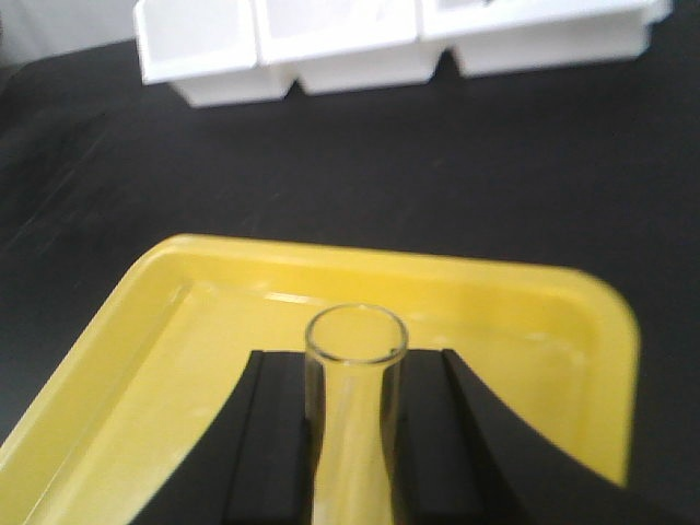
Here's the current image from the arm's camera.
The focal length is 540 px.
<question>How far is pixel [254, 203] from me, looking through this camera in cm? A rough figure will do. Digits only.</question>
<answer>44</answer>
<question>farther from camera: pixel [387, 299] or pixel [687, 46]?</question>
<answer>pixel [687, 46]</answer>
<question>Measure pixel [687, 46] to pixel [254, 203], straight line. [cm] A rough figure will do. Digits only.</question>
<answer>32</answer>
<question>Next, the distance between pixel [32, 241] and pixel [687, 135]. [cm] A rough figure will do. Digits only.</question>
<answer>57</answer>
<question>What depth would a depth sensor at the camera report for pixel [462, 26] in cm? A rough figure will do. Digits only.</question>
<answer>39</answer>
